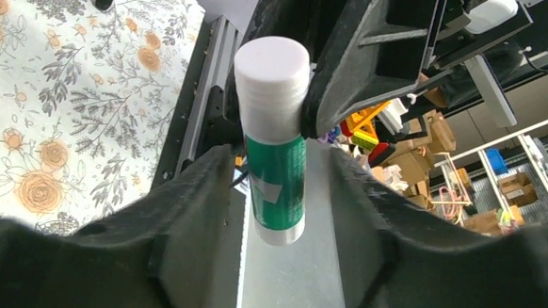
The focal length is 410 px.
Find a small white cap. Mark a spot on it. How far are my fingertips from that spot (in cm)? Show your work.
Where the fingertips would meet: at (277, 156), depth ~ 14.9 cm
Small white cap: at (271, 58), depth ~ 10.4 cm
Forward = object depth - fingertip depth = 10.4 - 14.9 = -4.5 cm
Right of the fingertips ~ -0.1 cm
Down from the fingertips ~ -3.1 cm
Distance = sqrt(forward**2 + right**2 + down**2) = sqrt((-4.5)**2 + (-0.1)**2 + (-3.1)**2) = 5.5 cm
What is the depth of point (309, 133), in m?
0.112
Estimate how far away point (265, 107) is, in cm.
10.2
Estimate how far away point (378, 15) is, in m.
0.141
